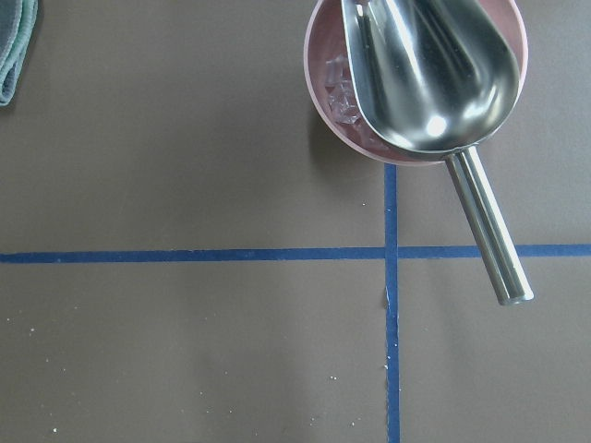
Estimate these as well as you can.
**Judging from the image, how far is the metal scoop at (426, 74) from the surface at (418, 330)? Report lengths in centimetres.**
20.3 centimeters.

**distance from camera to the surface at (63, 234)? Report lengths in centimetres.**
37.3 centimeters.

**Distance of the metal scoop at (426, 74) from the lens? Report lengths in centimetres.**
27.7 centimeters.

**Say the depth of the surface at (255, 389). Report lengths in centimetres.**
36.3 centimeters.

